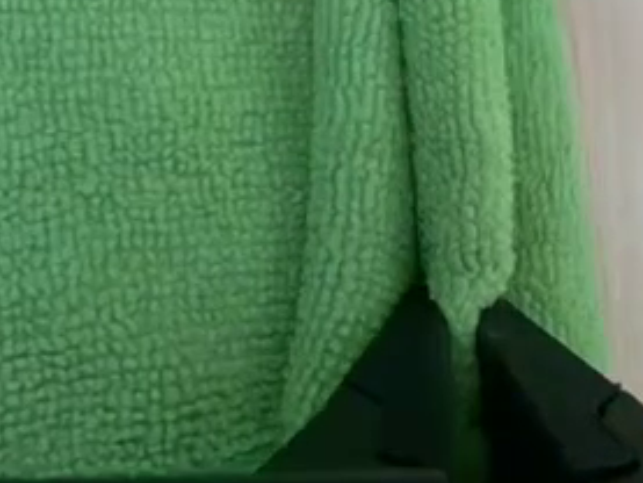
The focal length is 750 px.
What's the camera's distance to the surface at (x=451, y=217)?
0.104m.
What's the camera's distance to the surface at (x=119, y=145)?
0.111m.
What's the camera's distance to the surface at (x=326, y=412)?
0.070m.
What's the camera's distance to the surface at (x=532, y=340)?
0.086m.
